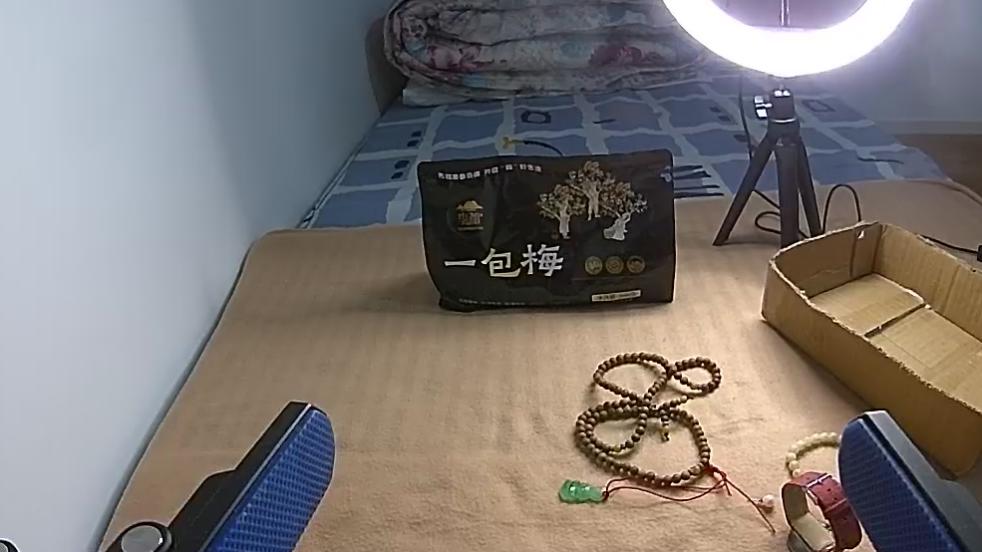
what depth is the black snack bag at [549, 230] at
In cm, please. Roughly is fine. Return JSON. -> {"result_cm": 57}
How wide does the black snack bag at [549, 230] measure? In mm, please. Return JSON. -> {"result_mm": 145}
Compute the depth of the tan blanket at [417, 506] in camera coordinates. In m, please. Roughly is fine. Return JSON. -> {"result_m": 0.38}
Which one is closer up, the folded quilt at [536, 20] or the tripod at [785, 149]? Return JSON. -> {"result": "tripod"}
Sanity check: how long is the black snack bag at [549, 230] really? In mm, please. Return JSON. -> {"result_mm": 236}
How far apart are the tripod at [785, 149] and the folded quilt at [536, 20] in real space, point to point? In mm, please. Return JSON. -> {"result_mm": 811}
